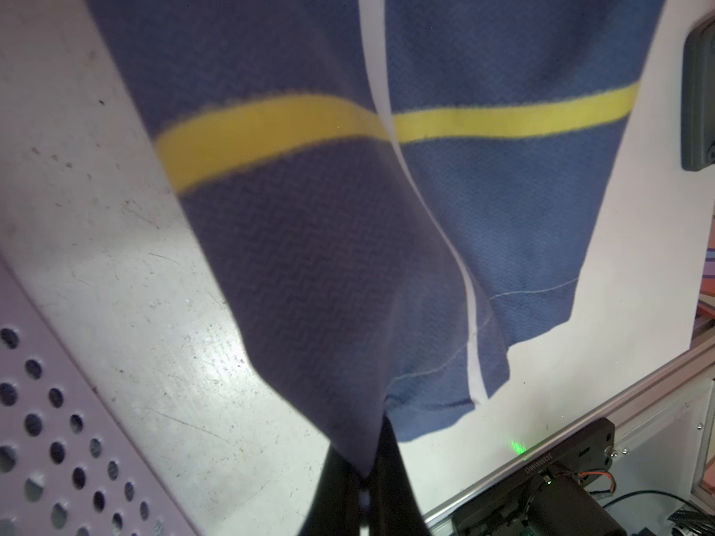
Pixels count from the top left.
Tell me the distance from the camera to pixel (76, 372).
A) 9.6 inches
B) 5.7 inches
=> B)
How far do you reckon pixel (360, 509) is from pixel (687, 432)?
A) 5.2 inches
B) 10.7 inches
C) 22.1 inches
D) 45.7 inches
=> C)
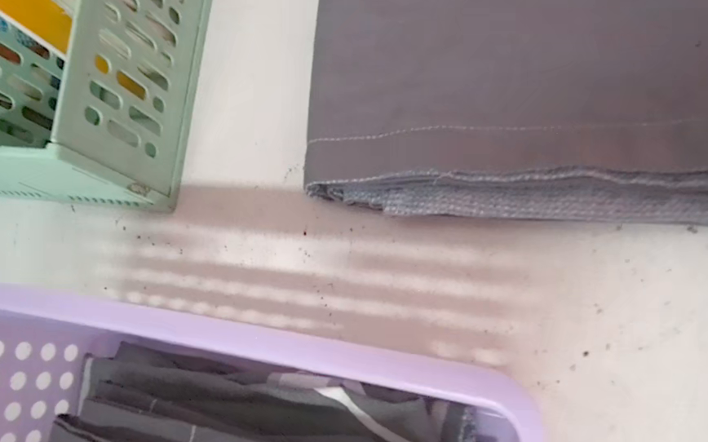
Tell me the distance from the camera to pixel (657, 156).
A) 8.7 inches
B) 31.8 inches
C) 16.6 inches
=> A)
How far do you reckon pixel (657, 156) is from pixel (459, 216)?
A) 6.6 inches
B) 3.2 inches
C) 13.7 inches
=> B)
